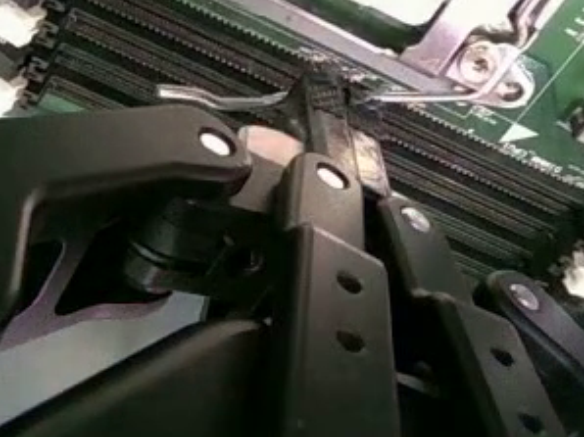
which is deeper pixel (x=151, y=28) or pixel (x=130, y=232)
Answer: Between pixel (x=151, y=28) and pixel (x=130, y=232), the one lying at greater depth is pixel (x=151, y=28).
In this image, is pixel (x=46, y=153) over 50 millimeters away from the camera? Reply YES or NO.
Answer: YES.
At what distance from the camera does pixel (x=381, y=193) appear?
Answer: The camera sees pixel (x=381, y=193) at a depth of 132 millimeters.
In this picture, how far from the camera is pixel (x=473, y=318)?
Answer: From the lens, pixel (x=473, y=318) is about 102 millimeters away.
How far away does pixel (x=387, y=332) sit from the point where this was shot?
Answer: Relative to the camera, pixel (x=387, y=332) sits at a depth of 89 millimeters.
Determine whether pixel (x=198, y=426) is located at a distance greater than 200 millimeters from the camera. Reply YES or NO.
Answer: NO.
